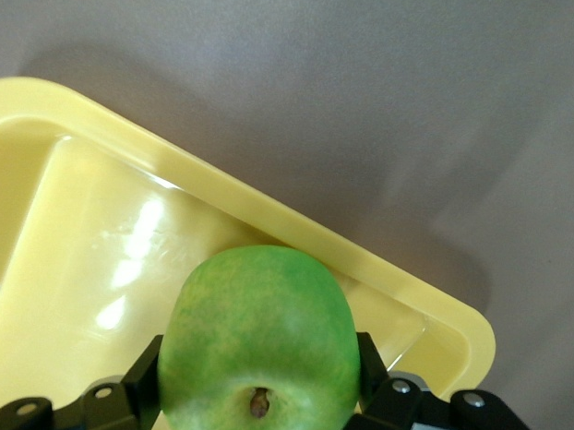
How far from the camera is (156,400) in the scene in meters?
0.130

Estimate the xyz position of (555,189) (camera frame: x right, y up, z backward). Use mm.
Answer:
(137, 13, -181)

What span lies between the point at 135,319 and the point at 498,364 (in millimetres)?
223

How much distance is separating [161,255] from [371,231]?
0.107 metres

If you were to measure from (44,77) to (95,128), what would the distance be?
0.044 m

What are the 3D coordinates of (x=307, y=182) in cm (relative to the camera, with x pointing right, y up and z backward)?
(1.0, 1.6, -17.2)

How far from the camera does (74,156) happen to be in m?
0.157

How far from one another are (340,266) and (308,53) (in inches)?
3.59

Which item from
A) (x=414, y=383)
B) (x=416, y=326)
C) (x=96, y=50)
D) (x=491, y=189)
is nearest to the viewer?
(x=414, y=383)

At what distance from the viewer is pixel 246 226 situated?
0.174 metres

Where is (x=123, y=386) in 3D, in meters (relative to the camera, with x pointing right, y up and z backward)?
(-0.053, -0.056, -0.115)

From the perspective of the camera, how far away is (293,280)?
13.1 cm

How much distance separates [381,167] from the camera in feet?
0.562

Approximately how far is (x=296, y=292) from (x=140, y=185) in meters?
0.090

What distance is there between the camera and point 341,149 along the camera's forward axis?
167 millimetres

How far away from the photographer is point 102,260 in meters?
0.177

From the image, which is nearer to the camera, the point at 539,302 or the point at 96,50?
the point at 96,50

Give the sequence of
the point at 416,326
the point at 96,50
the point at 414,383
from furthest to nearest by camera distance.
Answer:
the point at 416,326 → the point at 96,50 → the point at 414,383

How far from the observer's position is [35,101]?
0.411ft

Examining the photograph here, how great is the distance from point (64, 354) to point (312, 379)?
15.6 centimetres

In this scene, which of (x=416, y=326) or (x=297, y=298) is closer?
(x=297, y=298)

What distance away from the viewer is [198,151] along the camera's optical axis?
163 millimetres
